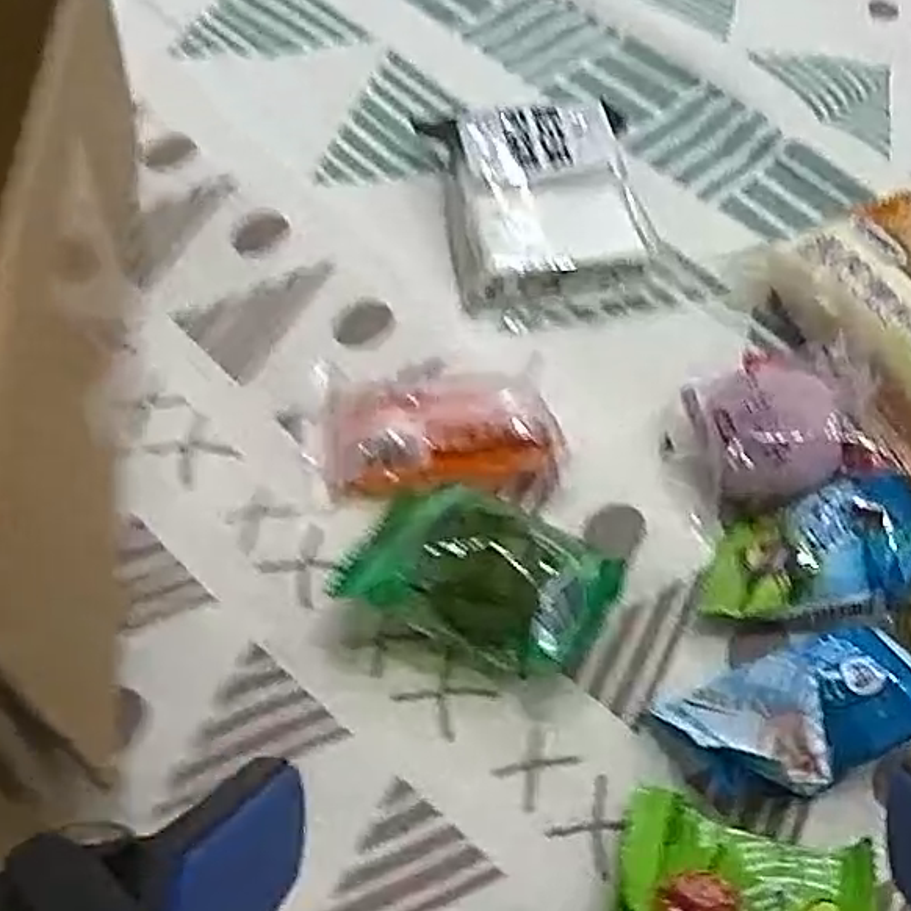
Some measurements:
Input: Suppose the image were accidentally flipped horizontally. Would the silver pack then show up to the left or right of the bright green packet seen at (752, 902)?
(1) right
(2) left
Output: 1
Input: A tight bounding box around the silver pack must grow to also include the bright green packet seen at (752, 902). Which side edge has to be pushed outward, the right or left one?
(1) left
(2) right
Output: 2
Input: Would the silver pack take up less of the picture if it were relocated to the bright green packet seen at (752, 902)'s position?
(1) no
(2) yes
Output: 1
